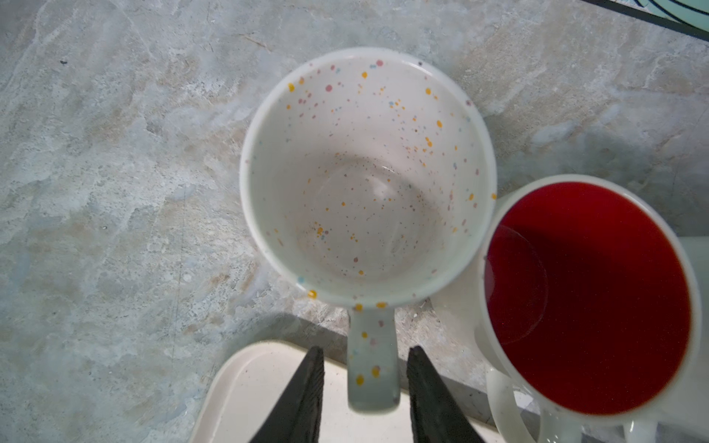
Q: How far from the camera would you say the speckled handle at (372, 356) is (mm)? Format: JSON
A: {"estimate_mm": 83}
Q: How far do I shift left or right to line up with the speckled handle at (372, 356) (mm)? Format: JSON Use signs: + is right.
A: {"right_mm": 4}
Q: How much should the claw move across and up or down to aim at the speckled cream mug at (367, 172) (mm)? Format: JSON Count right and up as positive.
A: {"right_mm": 5, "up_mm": 35}
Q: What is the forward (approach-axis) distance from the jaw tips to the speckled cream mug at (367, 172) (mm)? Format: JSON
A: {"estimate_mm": 108}
